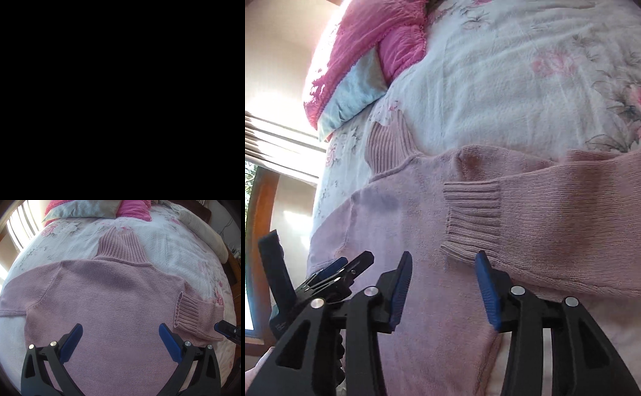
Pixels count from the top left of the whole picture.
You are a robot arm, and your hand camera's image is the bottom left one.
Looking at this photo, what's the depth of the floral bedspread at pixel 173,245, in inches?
Roughly 10.3 in from the viewpoint.
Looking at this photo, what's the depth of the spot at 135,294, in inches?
Roughly 7.9 in from the viewpoint.
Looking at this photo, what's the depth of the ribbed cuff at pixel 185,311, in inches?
Roughly 7.0 in from the viewpoint.
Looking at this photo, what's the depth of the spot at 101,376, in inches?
Roughly 5.3 in from the viewpoint.
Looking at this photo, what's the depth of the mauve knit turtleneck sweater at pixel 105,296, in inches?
Roughly 7.9 in from the viewpoint.
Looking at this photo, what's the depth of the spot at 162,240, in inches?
Roughly 10.3 in from the viewpoint.
